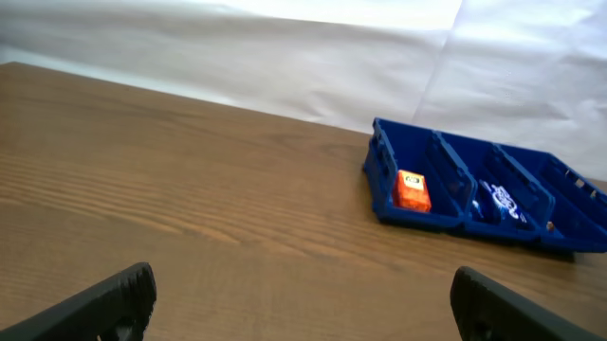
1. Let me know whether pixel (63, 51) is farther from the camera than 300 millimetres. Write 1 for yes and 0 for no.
1
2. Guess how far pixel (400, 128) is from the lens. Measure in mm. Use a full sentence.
Along the camera's viewing axis, pixel (400, 128) is 475 millimetres out.
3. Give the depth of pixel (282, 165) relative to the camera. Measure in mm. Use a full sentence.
Pixel (282, 165) has a depth from the camera of 465 millimetres.
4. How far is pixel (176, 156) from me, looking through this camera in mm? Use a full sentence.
The distance from the camera to pixel (176, 156) is 433 millimetres.
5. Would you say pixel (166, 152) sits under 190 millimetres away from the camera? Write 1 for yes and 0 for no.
0
